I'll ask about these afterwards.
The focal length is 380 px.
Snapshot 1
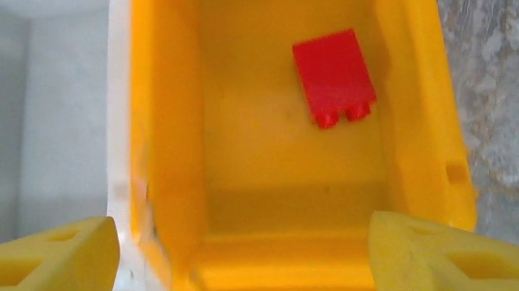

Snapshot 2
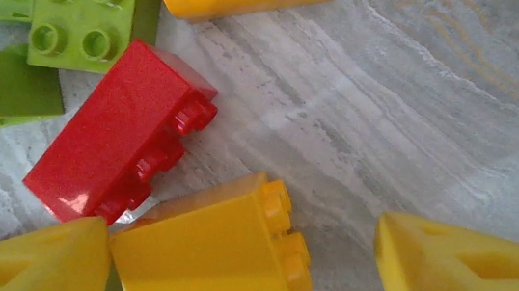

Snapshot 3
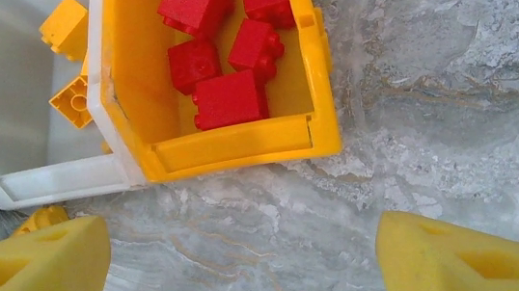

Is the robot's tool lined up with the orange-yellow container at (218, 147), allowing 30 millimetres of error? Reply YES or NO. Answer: NO
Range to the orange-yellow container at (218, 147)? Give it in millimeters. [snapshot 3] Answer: 217
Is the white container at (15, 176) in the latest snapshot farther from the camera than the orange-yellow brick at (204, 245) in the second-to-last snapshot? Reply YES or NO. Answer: YES
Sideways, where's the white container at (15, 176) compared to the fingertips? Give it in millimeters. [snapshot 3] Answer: left by 151
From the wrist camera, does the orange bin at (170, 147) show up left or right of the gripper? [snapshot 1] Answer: left
